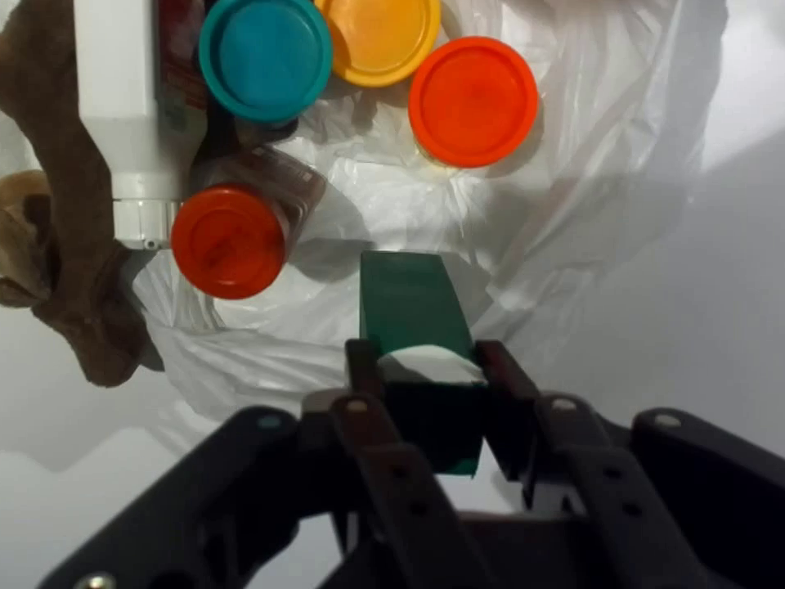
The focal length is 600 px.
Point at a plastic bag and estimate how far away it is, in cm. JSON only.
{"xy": [534, 222], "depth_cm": 26.6}
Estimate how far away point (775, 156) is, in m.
0.29
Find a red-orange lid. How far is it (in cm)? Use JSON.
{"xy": [473, 95], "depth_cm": 24.6}
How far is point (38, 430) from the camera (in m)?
0.41
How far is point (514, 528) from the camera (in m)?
0.09
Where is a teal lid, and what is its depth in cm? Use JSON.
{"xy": [266, 46], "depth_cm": 22.7}
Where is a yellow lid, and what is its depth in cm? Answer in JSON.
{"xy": [382, 29], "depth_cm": 24.1}
